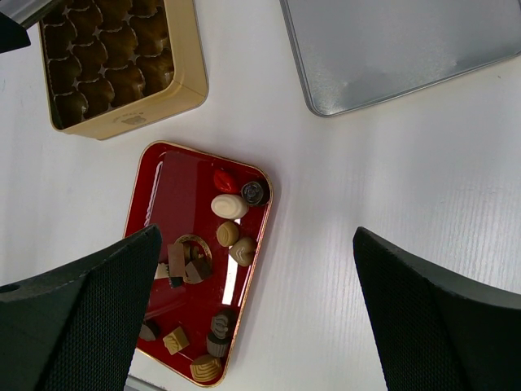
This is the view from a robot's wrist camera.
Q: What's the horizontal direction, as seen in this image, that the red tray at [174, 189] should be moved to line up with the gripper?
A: right
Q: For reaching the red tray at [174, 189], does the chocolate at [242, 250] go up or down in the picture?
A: up
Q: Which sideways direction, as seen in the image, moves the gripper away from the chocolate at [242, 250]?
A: right
